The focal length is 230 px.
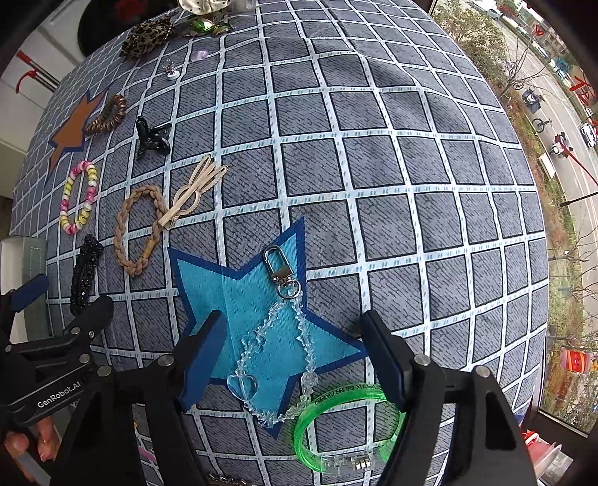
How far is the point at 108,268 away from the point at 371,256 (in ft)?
0.607

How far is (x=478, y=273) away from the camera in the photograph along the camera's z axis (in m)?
0.119

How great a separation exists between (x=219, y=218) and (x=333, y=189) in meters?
0.070

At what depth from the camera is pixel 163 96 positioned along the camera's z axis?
0.468ft

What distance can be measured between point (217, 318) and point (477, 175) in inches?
7.88

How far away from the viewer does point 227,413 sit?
122mm

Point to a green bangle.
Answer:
(344,426)

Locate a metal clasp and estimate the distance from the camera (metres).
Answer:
(282, 274), 0.126 metres

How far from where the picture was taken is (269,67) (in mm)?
141

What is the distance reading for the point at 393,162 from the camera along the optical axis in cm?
12.8

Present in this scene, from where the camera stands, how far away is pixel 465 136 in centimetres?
12.5

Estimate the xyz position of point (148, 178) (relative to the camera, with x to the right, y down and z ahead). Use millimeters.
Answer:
(-106, -57, 138)

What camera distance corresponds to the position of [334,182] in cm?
13.0

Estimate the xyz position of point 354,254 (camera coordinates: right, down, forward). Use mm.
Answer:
(34, -1, 125)

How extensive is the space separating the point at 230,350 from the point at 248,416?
1.93 inches

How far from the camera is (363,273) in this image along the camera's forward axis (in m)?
0.124

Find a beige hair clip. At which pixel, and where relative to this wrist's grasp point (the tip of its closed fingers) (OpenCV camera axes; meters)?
[194,190], offset (-0.063, -0.077, 0.003)
